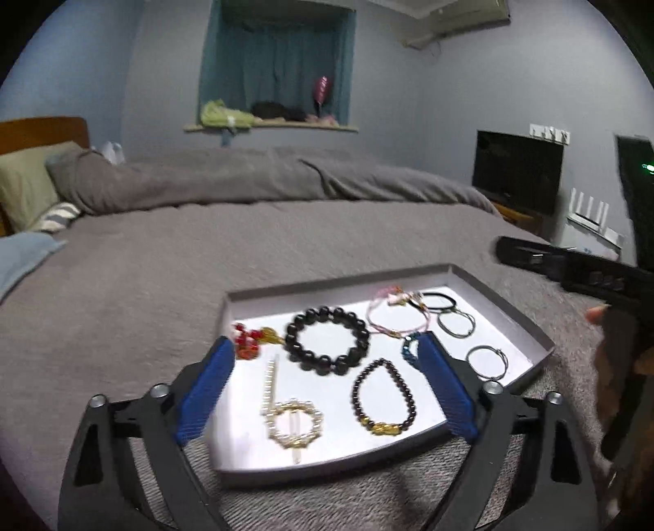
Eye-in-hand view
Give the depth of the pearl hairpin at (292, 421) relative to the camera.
around 6.1 inches
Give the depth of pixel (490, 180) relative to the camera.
around 55.2 inches
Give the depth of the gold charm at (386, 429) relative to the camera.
around 5.8 inches
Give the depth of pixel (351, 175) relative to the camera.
around 30.8 inches
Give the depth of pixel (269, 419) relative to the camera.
around 6.1 inches
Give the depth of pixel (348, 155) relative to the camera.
around 52.0 inches
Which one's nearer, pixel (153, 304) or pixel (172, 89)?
pixel (153, 304)
